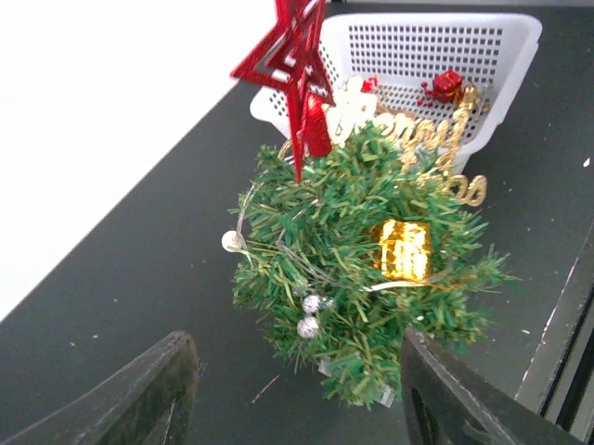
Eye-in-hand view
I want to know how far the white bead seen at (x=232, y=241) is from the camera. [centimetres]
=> 25.8 centimeters
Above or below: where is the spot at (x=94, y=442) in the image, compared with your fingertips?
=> below
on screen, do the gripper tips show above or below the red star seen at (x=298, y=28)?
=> below
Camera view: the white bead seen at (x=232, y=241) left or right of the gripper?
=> left
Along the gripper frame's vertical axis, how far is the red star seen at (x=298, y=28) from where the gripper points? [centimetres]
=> 7.9 centimeters up
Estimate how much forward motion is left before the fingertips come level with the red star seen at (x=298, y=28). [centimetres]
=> 7.6 centimeters
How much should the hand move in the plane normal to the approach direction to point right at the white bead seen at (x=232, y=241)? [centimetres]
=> 4.9 centimeters left, 5.1 centimeters down
